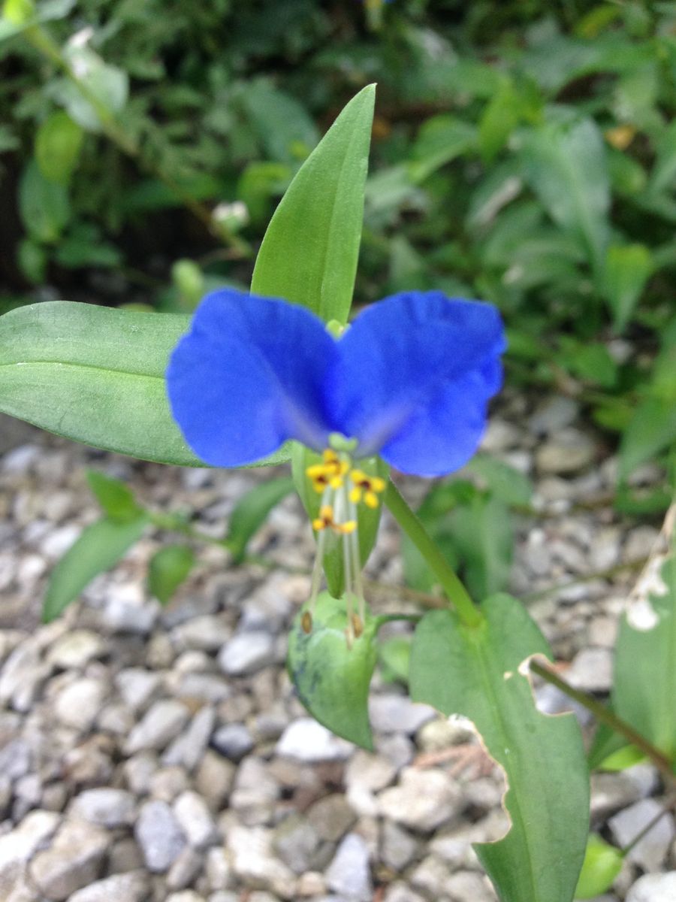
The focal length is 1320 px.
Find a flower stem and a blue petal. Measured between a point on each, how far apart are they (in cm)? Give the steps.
Flower stem: at (432, 556), depth ~ 11.2 cm
Blue petal: at (417, 379), depth ~ 9.7 cm
Offset across the image ~ 1.4 cm
Depth offset = 11.2 - 9.7 = 1.5 cm
Total distance = sqrt(offset across the image**2 + depth offset**2) = sqrt(1.4**2 + 1.5**2) = 2.1 cm
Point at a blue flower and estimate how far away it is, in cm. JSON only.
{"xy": [339, 380], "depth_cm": 9.9}
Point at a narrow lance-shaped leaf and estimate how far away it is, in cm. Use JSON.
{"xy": [321, 220], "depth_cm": 10.8}
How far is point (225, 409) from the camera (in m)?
0.099
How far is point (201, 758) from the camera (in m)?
0.156
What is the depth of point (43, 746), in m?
0.159
